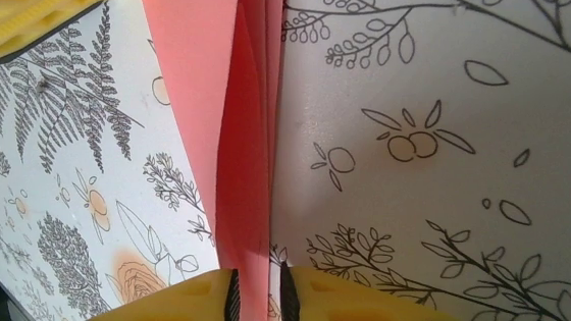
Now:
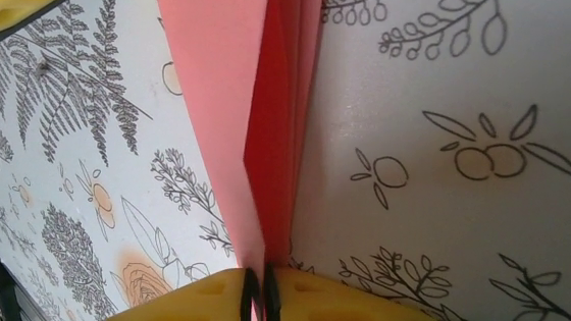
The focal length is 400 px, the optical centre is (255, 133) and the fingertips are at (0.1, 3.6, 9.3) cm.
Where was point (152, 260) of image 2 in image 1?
[145, 257]
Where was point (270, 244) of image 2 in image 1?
[249, 229]
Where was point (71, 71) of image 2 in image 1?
[69, 88]
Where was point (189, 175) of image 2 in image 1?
[177, 175]
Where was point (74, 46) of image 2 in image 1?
[72, 65]
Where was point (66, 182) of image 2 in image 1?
[63, 191]
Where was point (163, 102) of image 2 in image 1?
[153, 112]
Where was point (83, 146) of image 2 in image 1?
[79, 155]
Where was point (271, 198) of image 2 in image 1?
[248, 188]
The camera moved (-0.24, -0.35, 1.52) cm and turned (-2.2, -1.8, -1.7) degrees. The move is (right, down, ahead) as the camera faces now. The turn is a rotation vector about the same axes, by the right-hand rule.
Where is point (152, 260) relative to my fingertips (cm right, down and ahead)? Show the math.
Same point in image 1: (145, 257)
Lens distortion: small
With the camera's turn undone = (145, 257) rotated by (2.2, 1.8, 1.7) degrees = (156, 236)
Disparity in y = 236 − 260 = -24 px
Pixels from centre = 236 − 133 = 103 px
Depth = (focal length × move down − pixels from centre × move ahead) ÷ disparity = (400 × (-0.35) − 103 × 1.52) ÷ (-24) = (-140 − 156.56) ÷ (-24) = -296.56 ÷ (-24) = 12.4 cm
Right of the camera = (x − centre x) × depth ÷ focal length = (152 − 255) × 12.4 ÷ 400 = -3.2 cm
Down from the camera = (y − centre y) × depth ÷ focal length = (260 − 133) × 12.4 ÷ 400 = 3.9 cm
From the fingertips = (right, down, depth) − fingertips = (-3.2, 3.9, 12.4) − (0.1, 3.6, 9.3) = (-3.3, 0.3, 3.1) cm
Is that point where the fingertips would close? no
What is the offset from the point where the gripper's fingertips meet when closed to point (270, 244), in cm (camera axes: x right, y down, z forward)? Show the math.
Same point in image 1: (249, 229)
Lens distortion: small
With the camera's turn undone = (249, 229) rotated by (2.2, 1.8, 1.7) degrees = (259, 213)
Disparity in y = 213 − 244 = -31 px
Pixels from centre = 213 − 133 = 80 px
Depth = (focal length × move down − pixels from centre × move ahead) ÷ disparity = (400 × (-0.35) − 80 × 1.52) ÷ (-31) = (-140 − 121.6) ÷ (-31) = -261.6 ÷ (-31) = 8.4 cm
Right of the camera = (x − centre x) × depth ÷ focal length = (270 − 255) × 8.4 ÷ 400 = 0.3 cm
Down from the camera = (y − centre y) × depth ÷ focal length = (244 − 133) × 8.4 ÷ 400 = 2.3 cm
From the fingertips = (right, down, depth) − fingertips = (0.3, 2.3, 8.4) − (0.1, 3.6, 9.3) = (0.2, -1.3, -0.9) cm
Is that point where the fingertips would close? maybe
